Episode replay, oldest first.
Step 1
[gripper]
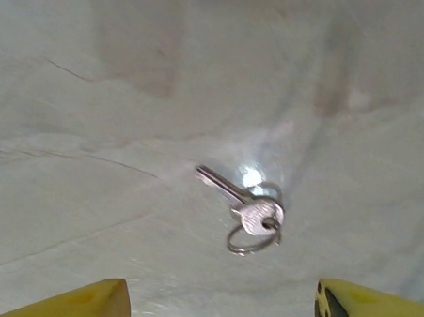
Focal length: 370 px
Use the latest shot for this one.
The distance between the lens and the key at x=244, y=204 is 143 mm.
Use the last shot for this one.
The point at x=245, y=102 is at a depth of 123 mm.
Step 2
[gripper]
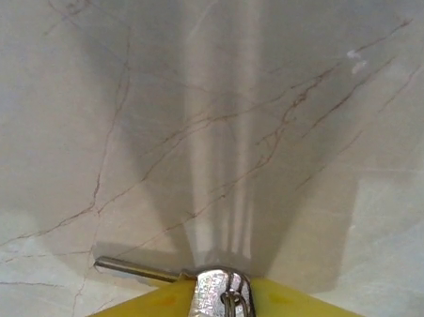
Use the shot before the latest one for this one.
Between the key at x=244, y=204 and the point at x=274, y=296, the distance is 52 mm.
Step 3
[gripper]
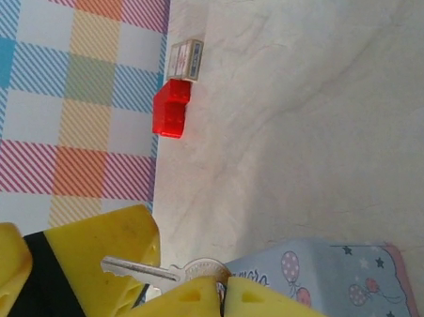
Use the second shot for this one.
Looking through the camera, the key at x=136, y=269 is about 92 mm away.
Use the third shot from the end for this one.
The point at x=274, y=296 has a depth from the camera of 165 mm.
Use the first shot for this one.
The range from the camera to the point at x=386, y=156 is 126 mm.
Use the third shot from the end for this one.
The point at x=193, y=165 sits 138 mm from the camera.
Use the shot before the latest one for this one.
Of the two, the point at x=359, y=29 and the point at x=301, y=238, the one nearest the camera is the point at x=359, y=29.
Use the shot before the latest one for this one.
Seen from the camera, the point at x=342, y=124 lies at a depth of 69 mm.
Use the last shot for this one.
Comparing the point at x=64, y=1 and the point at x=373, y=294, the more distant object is the point at x=64, y=1.
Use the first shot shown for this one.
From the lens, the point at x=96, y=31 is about 118 mm away.
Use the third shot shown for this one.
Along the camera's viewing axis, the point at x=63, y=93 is 668 mm out.
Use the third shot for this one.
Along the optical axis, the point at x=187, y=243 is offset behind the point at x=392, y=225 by 271 mm.
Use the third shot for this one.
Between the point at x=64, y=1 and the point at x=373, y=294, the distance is 703 mm.
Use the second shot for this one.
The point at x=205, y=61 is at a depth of 64 mm.
